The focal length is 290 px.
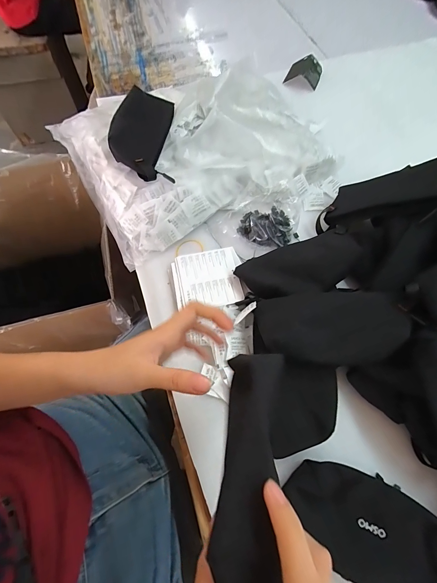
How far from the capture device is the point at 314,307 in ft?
1.221

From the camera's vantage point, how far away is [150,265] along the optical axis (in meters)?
0.486

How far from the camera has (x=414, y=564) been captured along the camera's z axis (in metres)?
0.289

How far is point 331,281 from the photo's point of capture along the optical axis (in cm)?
44.1

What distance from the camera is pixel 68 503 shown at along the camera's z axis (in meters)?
0.265

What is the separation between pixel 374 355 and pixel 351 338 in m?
0.032

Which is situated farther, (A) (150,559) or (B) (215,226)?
(B) (215,226)

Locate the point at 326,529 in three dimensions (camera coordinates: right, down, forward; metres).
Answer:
(0.119, 0.262, 0.318)

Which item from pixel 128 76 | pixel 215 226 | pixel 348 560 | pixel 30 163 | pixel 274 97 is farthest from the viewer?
pixel 30 163

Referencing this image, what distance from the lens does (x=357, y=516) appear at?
0.319 m

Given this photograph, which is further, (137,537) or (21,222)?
(21,222)

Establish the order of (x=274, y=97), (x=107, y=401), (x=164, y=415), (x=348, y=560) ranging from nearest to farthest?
(x=348, y=560)
(x=107, y=401)
(x=164, y=415)
(x=274, y=97)

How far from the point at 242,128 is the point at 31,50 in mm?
1586

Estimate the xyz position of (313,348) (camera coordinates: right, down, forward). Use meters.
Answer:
(0.116, 0.069, 0.353)

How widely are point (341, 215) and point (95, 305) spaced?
52.6cm

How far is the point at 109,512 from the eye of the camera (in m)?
0.284

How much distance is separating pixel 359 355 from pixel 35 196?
0.937 meters

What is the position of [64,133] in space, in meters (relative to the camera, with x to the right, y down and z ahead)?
(-0.313, -0.321, 0.586)

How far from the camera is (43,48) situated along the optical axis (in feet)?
4.668

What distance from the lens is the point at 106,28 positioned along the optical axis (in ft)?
2.821

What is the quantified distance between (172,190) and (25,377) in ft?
1.115

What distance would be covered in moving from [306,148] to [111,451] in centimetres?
58.0

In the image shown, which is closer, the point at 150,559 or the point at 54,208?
the point at 150,559
